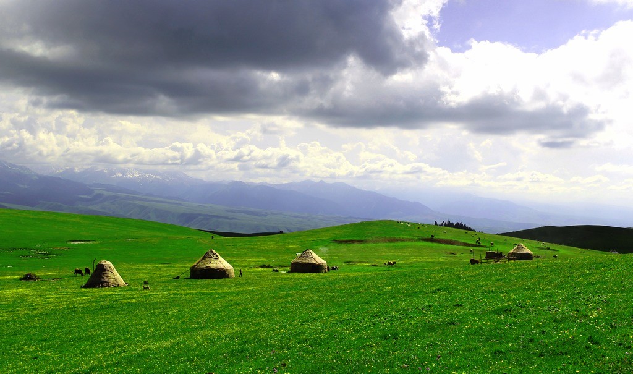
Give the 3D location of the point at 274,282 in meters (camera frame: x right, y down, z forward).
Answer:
(-5.86, 13.25, 51.38)

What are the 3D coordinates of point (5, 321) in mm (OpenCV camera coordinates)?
(-27020, 11668, 32312)

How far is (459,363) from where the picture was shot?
1590cm

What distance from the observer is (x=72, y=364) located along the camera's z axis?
2142 cm

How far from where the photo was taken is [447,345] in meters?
18.2

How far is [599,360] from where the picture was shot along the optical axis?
14289 millimetres

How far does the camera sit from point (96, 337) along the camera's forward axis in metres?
26.6

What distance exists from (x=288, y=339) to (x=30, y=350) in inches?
685

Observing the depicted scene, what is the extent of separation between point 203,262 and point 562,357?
176 feet

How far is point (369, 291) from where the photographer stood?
35.3 meters

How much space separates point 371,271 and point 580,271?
117ft

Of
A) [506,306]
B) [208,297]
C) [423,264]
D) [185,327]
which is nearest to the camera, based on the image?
[506,306]

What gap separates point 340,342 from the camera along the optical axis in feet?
68.2

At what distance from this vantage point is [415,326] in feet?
71.7

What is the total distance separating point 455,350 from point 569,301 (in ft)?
32.5

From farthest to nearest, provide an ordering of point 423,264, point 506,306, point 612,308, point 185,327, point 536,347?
point 423,264 → point 185,327 → point 506,306 → point 612,308 → point 536,347

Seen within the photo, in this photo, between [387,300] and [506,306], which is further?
[387,300]

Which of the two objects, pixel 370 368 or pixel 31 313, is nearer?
pixel 370 368

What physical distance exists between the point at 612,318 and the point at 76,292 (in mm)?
53032

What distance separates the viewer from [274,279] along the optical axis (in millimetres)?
55344

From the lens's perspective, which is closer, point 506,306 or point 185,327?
point 506,306

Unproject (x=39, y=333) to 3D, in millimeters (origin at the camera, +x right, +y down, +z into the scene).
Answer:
(-21165, 11209, 28422)

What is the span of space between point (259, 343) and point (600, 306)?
19.2 metres
